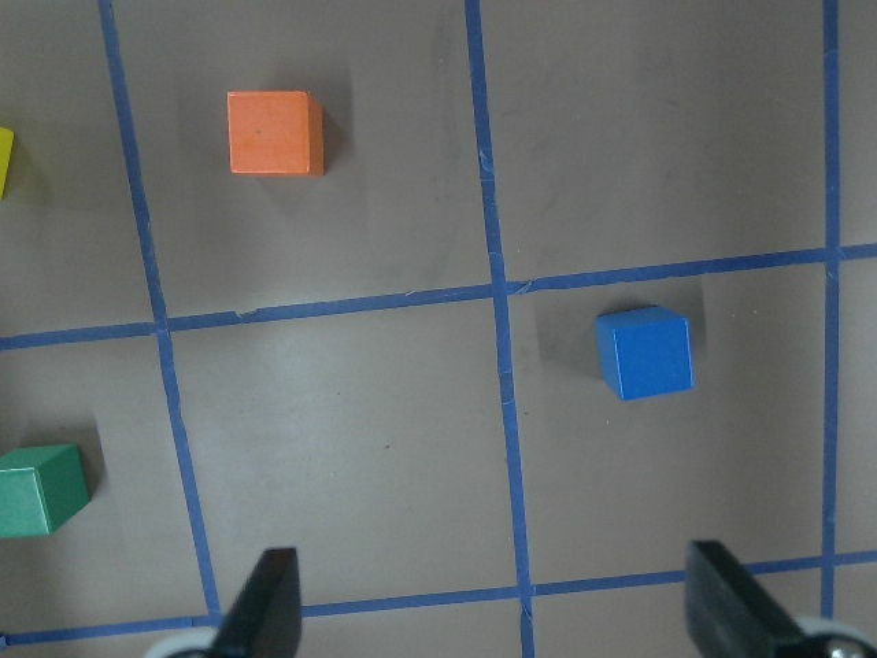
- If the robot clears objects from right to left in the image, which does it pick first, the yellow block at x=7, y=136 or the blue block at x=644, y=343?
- the blue block
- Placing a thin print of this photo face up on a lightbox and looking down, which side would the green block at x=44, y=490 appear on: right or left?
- left
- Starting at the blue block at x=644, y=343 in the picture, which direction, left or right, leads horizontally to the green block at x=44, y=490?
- left
